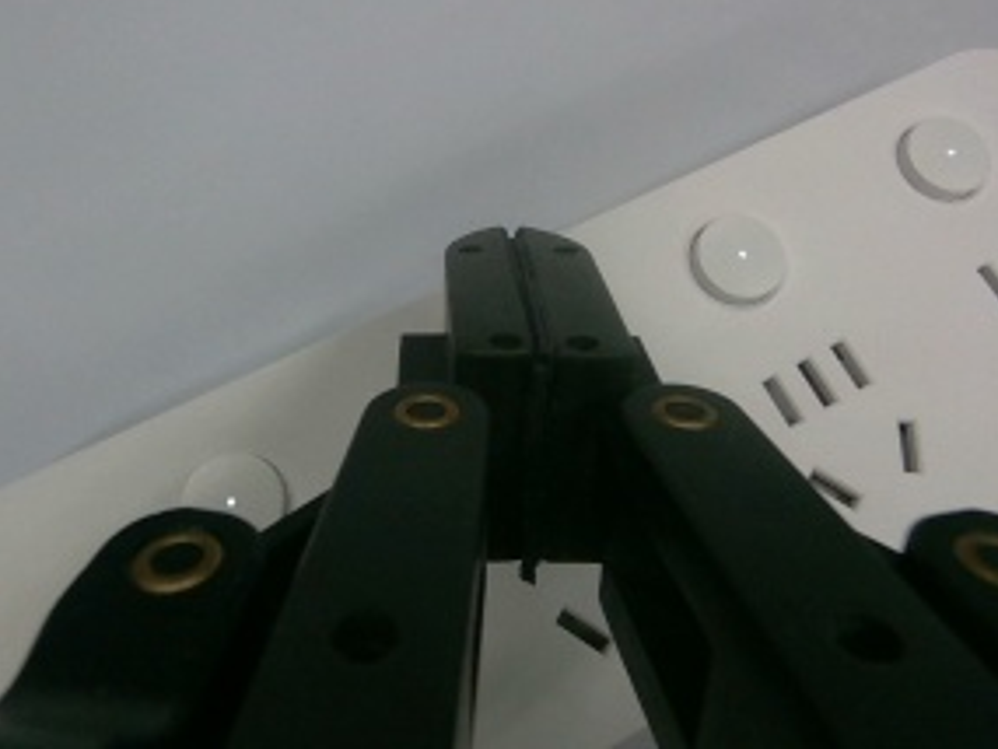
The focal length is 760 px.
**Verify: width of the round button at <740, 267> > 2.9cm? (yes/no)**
no

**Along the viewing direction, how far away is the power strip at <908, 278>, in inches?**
It's 4.6in away.

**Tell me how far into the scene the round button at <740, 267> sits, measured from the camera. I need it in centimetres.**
11.6cm.

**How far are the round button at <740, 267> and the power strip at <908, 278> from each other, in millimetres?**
Approximately 28mm.

